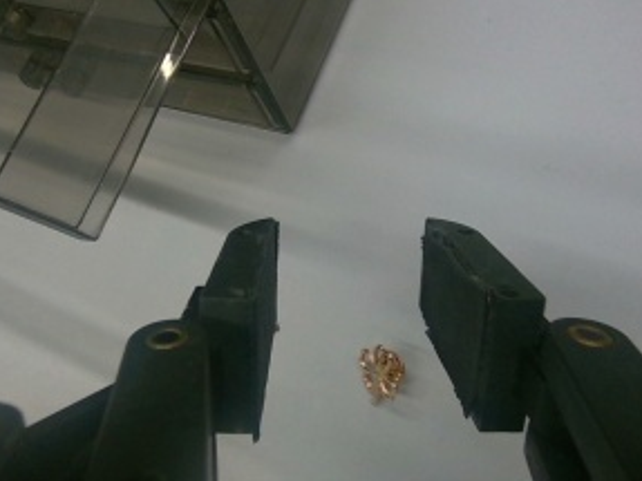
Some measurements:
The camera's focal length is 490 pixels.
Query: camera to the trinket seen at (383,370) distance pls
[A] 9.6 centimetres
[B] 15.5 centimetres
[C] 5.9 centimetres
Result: [B] 15.5 centimetres
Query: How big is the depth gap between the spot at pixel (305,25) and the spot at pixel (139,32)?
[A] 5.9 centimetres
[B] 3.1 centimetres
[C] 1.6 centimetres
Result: [A] 5.9 centimetres
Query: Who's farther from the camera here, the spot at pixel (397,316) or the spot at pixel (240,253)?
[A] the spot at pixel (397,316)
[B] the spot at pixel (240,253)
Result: [A] the spot at pixel (397,316)
